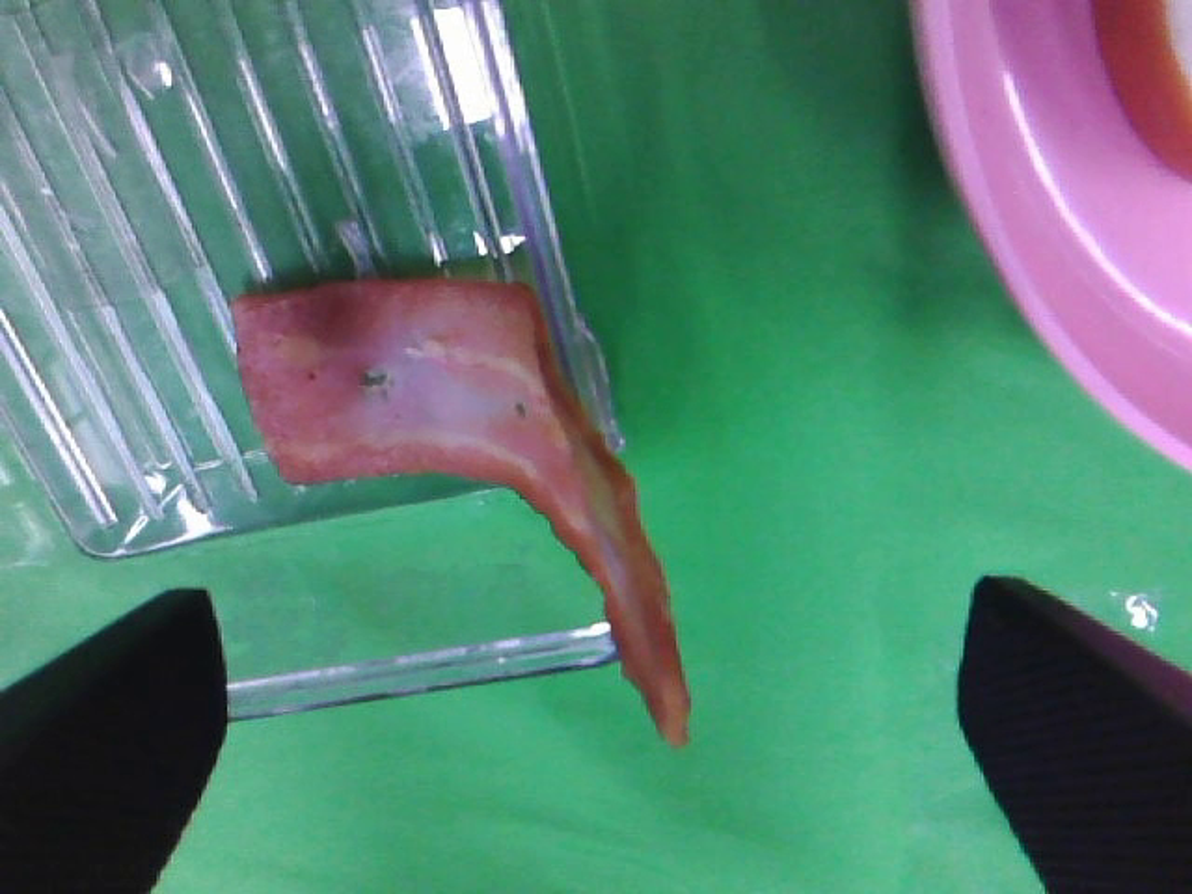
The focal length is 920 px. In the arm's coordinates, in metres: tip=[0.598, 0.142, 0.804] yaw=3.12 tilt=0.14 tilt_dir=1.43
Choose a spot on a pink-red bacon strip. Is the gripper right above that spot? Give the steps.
Pink-red bacon strip: pixel (375, 377)
Going straight down, the gripper lands at: (593, 499)
Gap right in the image ≈ -0.042 m
Gap up in the image ≈ 0.005 m
Image right, in the arm's axes = (cos(yaw), sin(yaw)) = (cos(3.12), sin(3.12)) = (-1.000, 0.022)
Image up, in the arm's axes = (-sin(yaw), cos(yaw)) = (-0.022, -1.000)
Move = gap right × image right + gap up × image up = -0.042 × (-1.000, 0.022) + 0.005 × (-0.022, -1.000) = (0.042, -0.006) m
Target = tip + move = (0.598, 0.142) + (0.042, -0.006) = (0.640, 0.136) m
Length of the move = √(0.042² + (-0.006)²) = 0.042 m
Lined up (within 0.02 m)? 0.042 ≥ 0.02, so no
